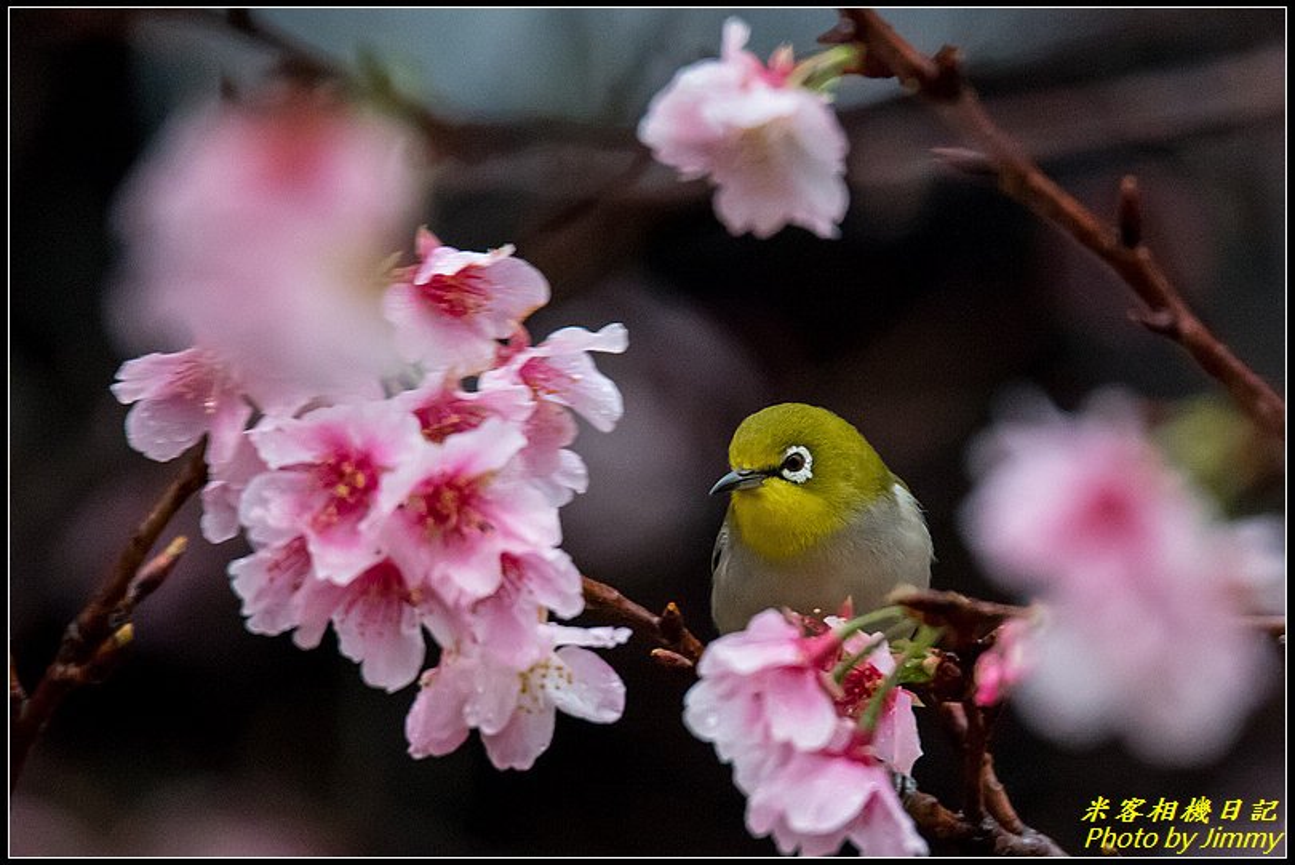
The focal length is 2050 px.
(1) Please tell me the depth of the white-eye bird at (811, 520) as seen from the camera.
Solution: 16.7 inches
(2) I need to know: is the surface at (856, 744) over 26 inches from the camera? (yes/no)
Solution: No
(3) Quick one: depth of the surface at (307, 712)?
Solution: 21.8 inches
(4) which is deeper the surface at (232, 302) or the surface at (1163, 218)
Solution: The surface at (1163, 218)
